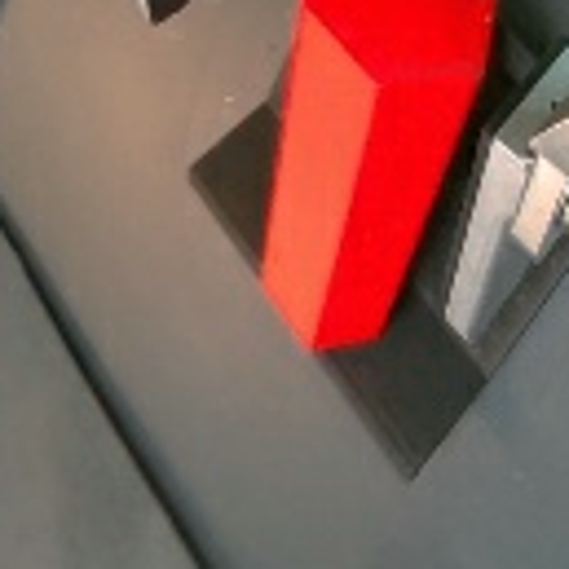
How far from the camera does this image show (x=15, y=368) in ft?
1.156

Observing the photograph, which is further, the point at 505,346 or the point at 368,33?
the point at 505,346

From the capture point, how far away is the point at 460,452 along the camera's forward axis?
0.259m

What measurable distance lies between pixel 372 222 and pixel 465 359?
0.247 feet

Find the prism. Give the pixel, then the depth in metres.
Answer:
(368, 116), 0.160 metres

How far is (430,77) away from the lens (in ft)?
0.512

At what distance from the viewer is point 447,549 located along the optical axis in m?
0.266

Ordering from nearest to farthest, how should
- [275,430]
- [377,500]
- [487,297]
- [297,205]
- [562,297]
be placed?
[487,297]
[297,205]
[562,297]
[377,500]
[275,430]

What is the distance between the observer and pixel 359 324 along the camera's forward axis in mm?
232

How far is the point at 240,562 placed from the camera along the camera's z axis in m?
0.321

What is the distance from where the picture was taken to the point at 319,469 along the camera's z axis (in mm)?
292

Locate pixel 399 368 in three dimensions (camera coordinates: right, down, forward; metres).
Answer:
(0.040, 0.022, 0.243)

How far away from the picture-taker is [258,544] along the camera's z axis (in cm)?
31.4

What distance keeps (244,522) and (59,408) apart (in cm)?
10.5

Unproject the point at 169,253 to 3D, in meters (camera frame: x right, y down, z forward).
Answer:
(-0.054, -0.011, 0.324)

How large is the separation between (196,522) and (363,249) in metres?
0.175

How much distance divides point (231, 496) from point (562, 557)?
0.144m

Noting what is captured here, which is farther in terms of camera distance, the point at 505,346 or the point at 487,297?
the point at 505,346
